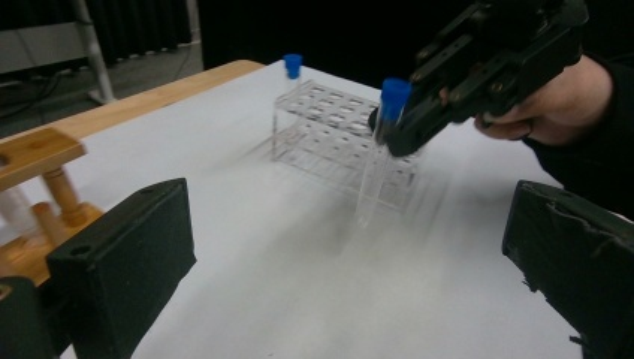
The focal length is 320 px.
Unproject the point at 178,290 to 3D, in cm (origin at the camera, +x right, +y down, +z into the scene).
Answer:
(-9.7, 7.9, 22.9)

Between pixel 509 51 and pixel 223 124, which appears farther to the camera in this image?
pixel 223 124

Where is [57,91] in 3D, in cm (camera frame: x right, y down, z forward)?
(-133.8, -45.3, 166.5)

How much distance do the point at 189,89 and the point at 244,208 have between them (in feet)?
1.078

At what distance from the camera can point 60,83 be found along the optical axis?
174.5 cm

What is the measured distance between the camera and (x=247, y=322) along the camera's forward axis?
0.217 m

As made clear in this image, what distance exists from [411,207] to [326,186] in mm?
90

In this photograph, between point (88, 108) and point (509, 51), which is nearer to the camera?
point (509, 51)

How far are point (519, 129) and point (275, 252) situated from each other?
0.691 feet

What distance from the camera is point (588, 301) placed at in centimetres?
6.5

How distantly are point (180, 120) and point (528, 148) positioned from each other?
0.486m

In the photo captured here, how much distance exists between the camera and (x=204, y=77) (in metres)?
0.583

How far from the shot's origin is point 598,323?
2.48 inches

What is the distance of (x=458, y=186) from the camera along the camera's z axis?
0.371m

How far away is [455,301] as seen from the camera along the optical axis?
0.249 metres

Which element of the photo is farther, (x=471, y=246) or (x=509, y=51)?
(x=471, y=246)

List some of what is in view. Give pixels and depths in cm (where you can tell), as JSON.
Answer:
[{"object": "clear rack", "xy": [329, 138]}, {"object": "held tube", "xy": [377, 166], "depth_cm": 22.0}]

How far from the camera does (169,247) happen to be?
0.077 m
